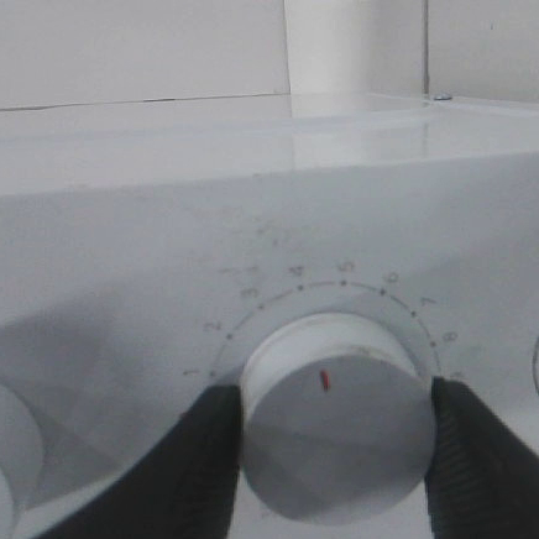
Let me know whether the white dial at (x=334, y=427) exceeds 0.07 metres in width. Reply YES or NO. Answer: NO.
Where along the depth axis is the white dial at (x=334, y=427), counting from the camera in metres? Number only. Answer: 0.110
